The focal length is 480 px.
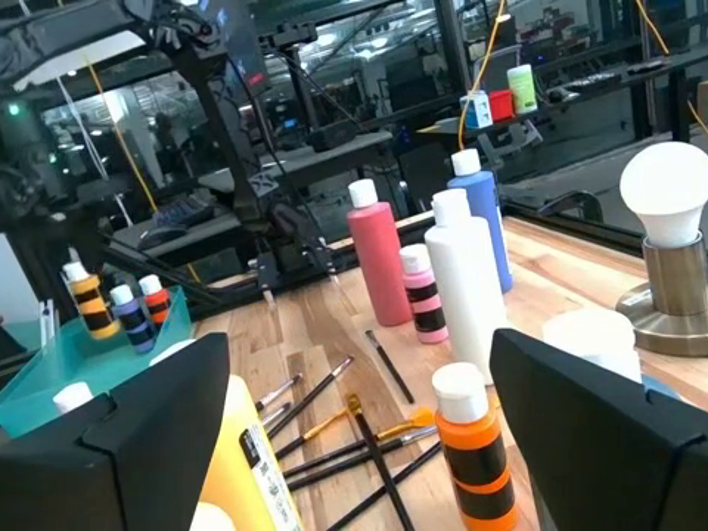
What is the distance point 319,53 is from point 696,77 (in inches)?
102.22

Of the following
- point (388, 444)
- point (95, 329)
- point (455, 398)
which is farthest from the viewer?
point (95, 329)

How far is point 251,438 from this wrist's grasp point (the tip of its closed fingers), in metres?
0.15

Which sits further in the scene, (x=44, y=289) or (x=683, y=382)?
(x=44, y=289)

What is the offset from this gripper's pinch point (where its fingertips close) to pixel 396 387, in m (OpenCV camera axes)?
(0.034, 0.093, 0.332)

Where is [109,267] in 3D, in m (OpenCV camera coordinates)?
(-0.379, 0.003, 0.716)

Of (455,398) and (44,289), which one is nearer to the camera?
(455,398)

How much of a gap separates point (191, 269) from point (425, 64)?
276.7cm

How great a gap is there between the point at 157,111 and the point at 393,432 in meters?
3.17

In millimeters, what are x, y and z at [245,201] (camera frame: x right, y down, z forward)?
(-164, -97, 713)

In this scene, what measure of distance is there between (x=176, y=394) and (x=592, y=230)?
65.2 cm

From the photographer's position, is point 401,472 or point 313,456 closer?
point 401,472

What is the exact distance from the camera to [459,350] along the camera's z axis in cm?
40.8

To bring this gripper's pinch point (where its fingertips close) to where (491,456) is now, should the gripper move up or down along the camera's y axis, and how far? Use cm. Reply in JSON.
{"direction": "down", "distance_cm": 8.3}

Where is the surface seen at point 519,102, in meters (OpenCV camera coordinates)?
(0.785, -0.776, 2.313)

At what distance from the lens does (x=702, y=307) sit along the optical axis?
38.7 cm

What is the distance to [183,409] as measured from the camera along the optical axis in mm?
77

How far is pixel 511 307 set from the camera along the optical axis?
52.1 cm

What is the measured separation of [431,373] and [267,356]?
0.21 meters

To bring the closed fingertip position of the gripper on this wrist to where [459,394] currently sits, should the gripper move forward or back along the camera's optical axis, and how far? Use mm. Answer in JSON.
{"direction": "forward", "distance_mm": 140}

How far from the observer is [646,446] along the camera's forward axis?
6.5 cm

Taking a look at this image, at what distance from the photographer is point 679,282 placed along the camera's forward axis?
38.4 centimetres

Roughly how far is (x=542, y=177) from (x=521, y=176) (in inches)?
6.69

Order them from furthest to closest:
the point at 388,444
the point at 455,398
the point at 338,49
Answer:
the point at 338,49 > the point at 388,444 > the point at 455,398

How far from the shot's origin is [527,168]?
366.2 centimetres

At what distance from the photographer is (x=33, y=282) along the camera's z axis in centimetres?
68.0

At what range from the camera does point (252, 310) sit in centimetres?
72.9
